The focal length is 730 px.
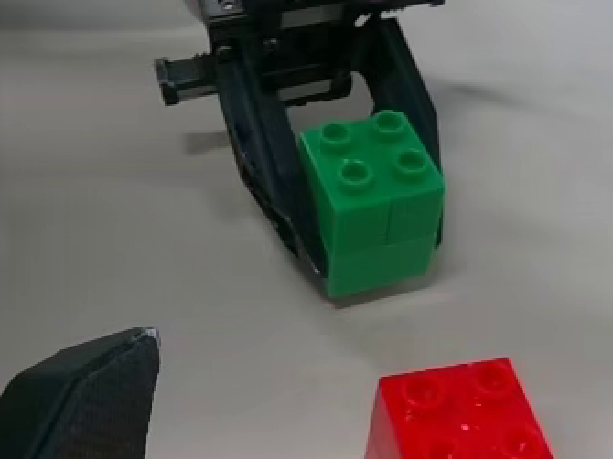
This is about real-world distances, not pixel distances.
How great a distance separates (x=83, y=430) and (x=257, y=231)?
16.3 centimetres

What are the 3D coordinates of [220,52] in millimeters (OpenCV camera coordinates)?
(-25, -52, 218)

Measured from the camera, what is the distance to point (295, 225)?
20.0 centimetres

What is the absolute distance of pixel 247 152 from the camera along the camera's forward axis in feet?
0.686

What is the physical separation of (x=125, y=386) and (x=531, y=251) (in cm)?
17.1

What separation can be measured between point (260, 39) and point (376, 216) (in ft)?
0.224

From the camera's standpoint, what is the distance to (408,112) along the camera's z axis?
0.224m

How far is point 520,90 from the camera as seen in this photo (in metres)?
0.282

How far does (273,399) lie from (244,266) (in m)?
0.048

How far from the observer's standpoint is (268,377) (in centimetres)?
19.8

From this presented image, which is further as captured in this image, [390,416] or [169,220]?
[169,220]

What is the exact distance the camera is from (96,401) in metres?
0.078

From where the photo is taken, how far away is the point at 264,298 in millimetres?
216

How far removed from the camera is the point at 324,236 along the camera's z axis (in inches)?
7.74

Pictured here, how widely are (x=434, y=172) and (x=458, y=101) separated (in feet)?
0.313

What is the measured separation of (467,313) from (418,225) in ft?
0.119

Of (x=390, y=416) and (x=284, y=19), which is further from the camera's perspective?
(x=284, y=19)

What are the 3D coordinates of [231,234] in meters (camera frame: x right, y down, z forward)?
(-0.024, 0.002, 0.234)

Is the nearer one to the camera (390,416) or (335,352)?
(390,416)

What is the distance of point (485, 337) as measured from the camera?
20.8 centimetres

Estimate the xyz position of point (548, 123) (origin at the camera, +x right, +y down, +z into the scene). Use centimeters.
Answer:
(9.1, -4.0, 27.0)
